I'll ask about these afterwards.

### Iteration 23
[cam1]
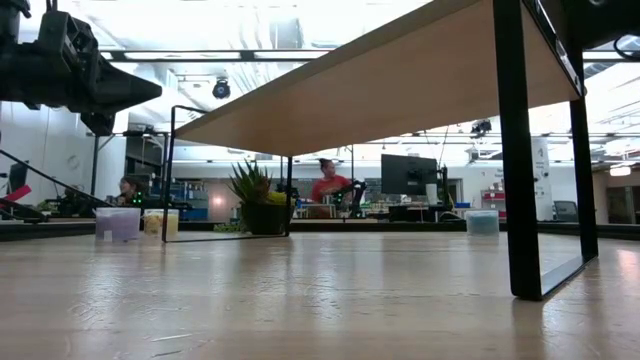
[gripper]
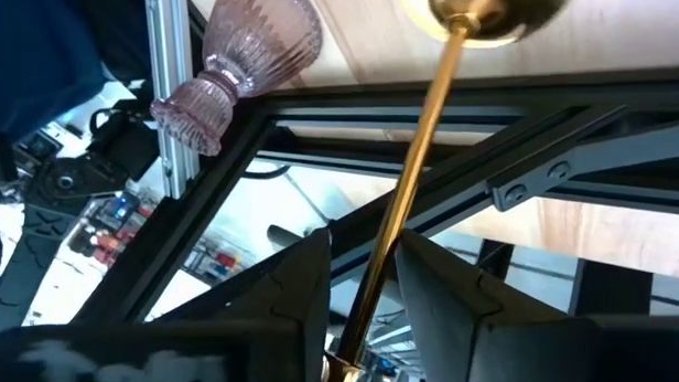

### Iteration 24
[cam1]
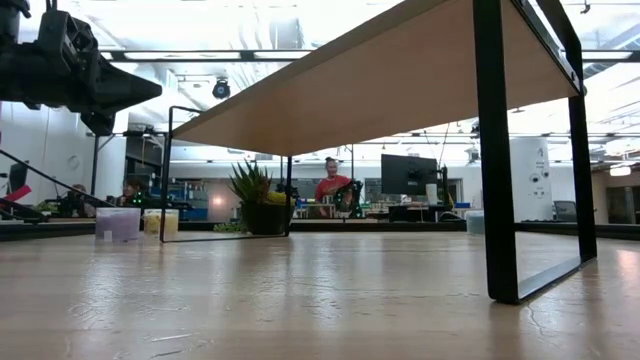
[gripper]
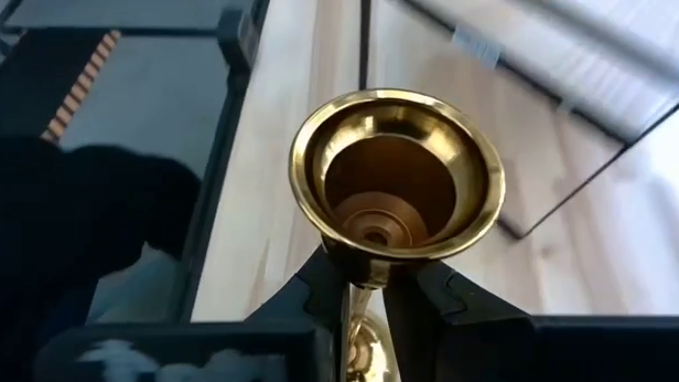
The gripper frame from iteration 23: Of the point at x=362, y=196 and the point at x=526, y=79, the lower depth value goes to the point at x=526, y=79.
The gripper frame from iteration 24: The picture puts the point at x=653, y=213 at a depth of 31.3 cm.
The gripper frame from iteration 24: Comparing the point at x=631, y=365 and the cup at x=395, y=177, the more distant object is the cup at x=395, y=177.
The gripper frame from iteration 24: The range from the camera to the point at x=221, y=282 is 30.1 cm.
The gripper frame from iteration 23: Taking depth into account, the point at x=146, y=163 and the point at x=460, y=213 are 41.4 cm apart.
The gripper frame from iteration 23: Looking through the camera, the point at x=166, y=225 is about 23.6 cm away.
